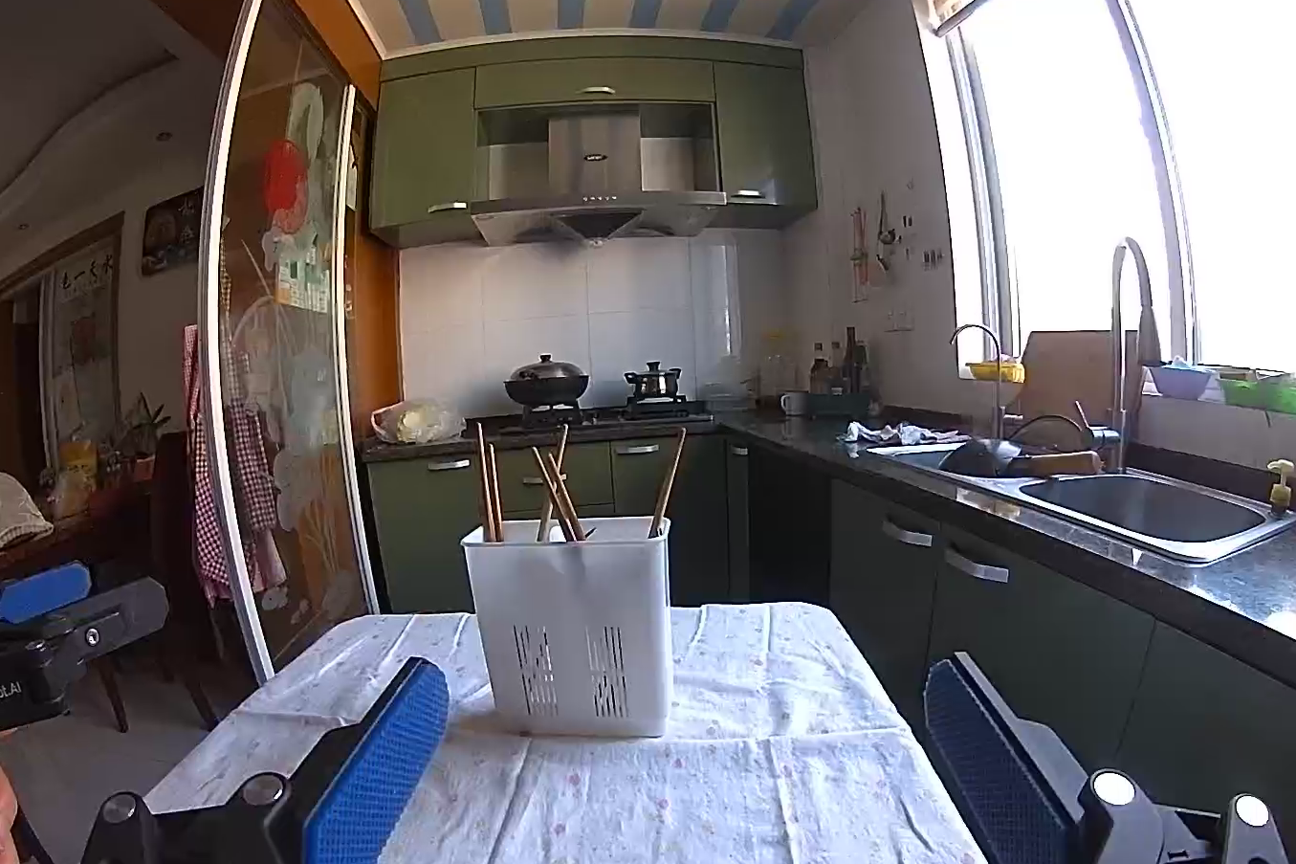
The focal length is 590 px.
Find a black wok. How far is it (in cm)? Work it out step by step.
Location: (547, 382)
Endpoints: (505, 384), (588, 380)
Apparent size = √((588 − 505)² + (384 − 380)²) = 83 px
Actual size ≈ 31.0 cm
Depth = focal length × actual size ÷ apparent size = 590 × 31.0 ÷ 83 = 220.4 cm
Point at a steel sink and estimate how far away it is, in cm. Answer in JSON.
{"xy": [1153, 506], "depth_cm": 77.1}
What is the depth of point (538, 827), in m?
0.32
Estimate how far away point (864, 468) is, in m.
1.03
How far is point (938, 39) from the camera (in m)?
1.31
